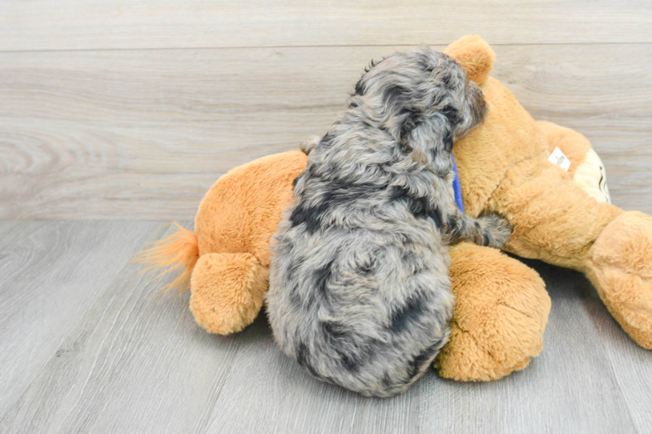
object width the merle puppy at pixel x=377, y=230: 17.6 cm
object length the merle puppy at pixel x=377, y=230: 29.2 cm
the merle puppy at pixel x=377, y=230 z-depth: 61.8 cm
